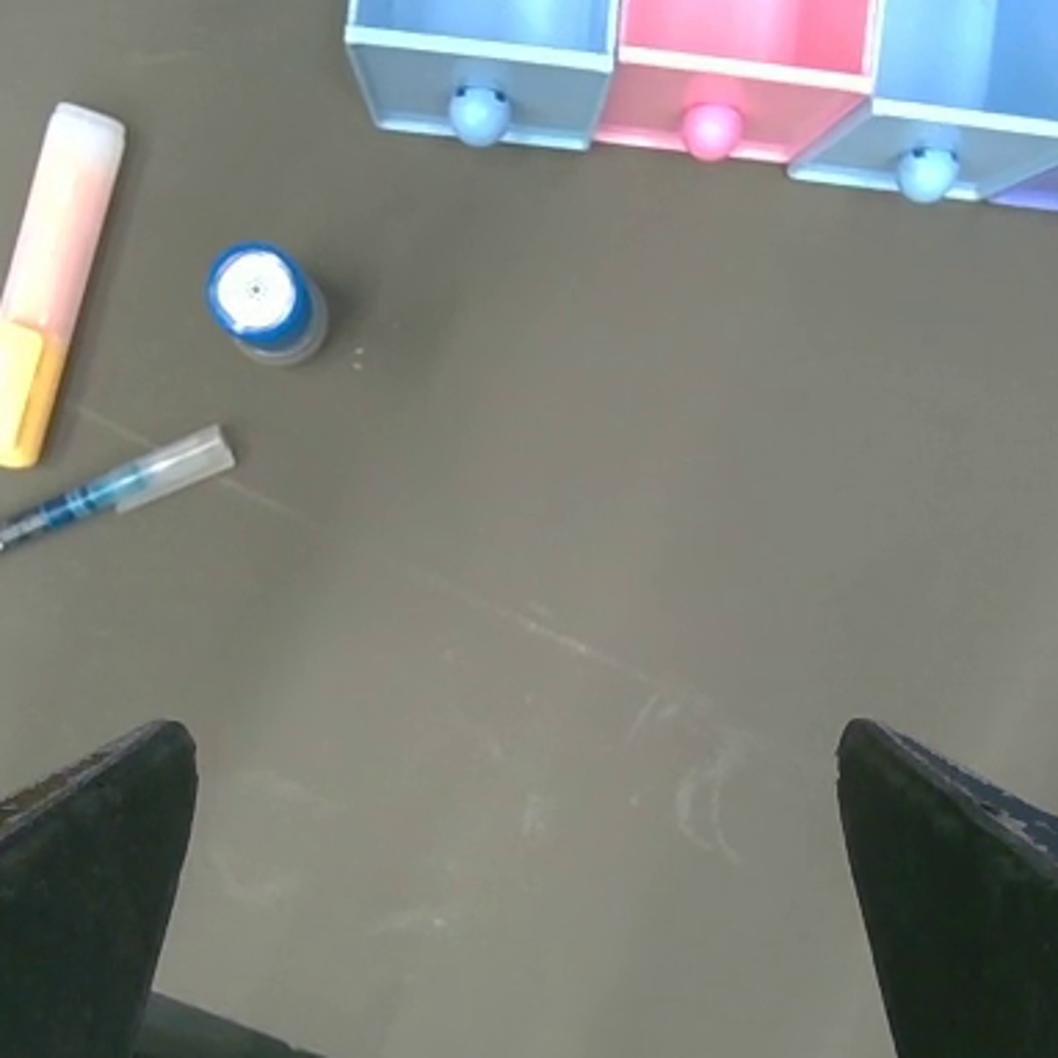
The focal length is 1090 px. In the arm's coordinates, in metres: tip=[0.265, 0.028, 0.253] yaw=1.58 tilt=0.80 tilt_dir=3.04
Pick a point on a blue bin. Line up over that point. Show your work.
Blue bin: at (495, 48)
Going straight down, the gripper lands at: (441, 601)
Offset right in the image: about 0.010 m
Offset up in the image: about 0.157 m
Image right, in the arm's axes = (cos(yaw), sin(yaw)) = (cos(1.58), sin(1.58)) = (-0.009, 1.000)
Image up, in the arm's axes = (-sin(yaw), cos(yaw)) = (-1.000, -0.009)
Move = offset right * image right + offset up * image up = 0.010 * (-0.009, 1.000) + 0.157 * (-1.000, -0.009) = (-0.157, 0.009) m
New position = tip + move = (0.265, 0.028) + (-0.157, 0.009) = (0.108, 0.037) m
Distance to move = sqrt((-0.157)^2 + 0.009^2) = 0.157 m
Lined up before moving (within 0.02 m)? 0.157 >= 0.02, so no
